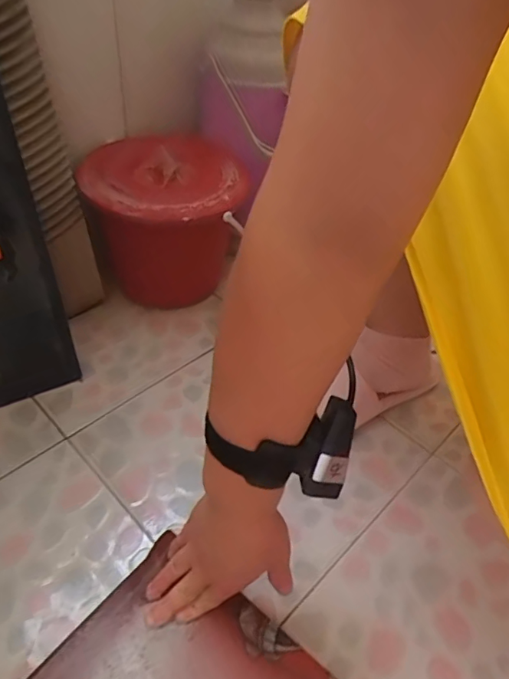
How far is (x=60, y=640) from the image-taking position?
1.415 feet

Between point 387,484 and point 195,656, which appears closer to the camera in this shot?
point 195,656

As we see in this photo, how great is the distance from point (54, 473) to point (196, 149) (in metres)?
0.457

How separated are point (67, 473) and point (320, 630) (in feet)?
1.001

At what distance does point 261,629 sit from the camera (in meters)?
0.421

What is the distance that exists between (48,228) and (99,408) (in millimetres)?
249

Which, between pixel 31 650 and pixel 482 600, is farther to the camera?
pixel 482 600

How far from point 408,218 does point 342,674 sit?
38.9 centimetres

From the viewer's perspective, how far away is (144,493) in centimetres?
53.4

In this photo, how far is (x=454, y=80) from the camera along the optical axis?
0.734ft

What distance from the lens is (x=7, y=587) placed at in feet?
1.504

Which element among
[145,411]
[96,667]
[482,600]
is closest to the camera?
[96,667]

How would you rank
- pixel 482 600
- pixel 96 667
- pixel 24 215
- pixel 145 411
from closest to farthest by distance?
pixel 96 667, pixel 482 600, pixel 24 215, pixel 145 411

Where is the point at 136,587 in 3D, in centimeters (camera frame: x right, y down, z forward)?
(-10.9, 22.7, 45.8)

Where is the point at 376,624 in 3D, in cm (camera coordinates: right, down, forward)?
(11.2, 26.2, 45.9)

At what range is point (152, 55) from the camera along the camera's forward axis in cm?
82.7

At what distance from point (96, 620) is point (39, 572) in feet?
0.261

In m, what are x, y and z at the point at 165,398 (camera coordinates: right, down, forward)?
(-0.113, 0.074, 0.633)

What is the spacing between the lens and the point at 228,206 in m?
0.641

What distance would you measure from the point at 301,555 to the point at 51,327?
379mm

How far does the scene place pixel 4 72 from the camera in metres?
0.505

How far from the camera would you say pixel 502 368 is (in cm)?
29.7
